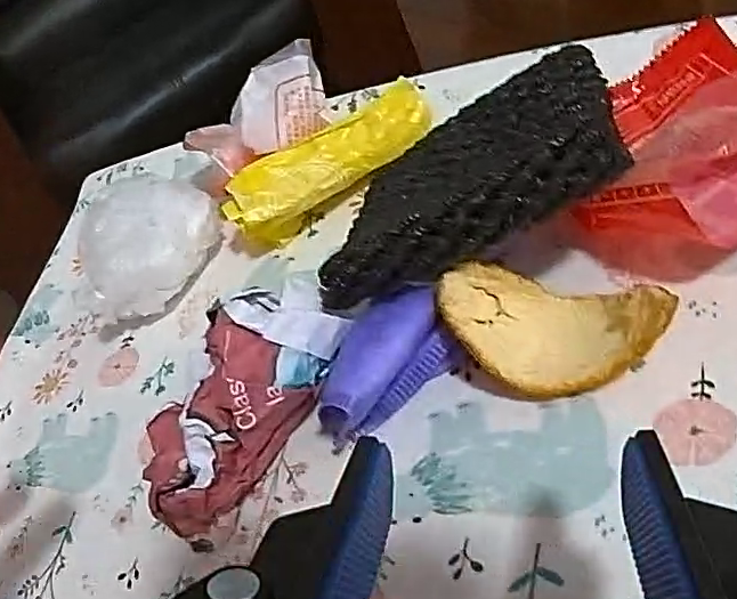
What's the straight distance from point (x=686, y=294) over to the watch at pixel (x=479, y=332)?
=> The camera can't see the watch from here.
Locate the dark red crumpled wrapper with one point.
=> (x=226, y=417)
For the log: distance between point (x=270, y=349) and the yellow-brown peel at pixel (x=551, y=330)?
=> Roughly 3.2 inches in a straight line.
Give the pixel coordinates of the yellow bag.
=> (x=329, y=164)
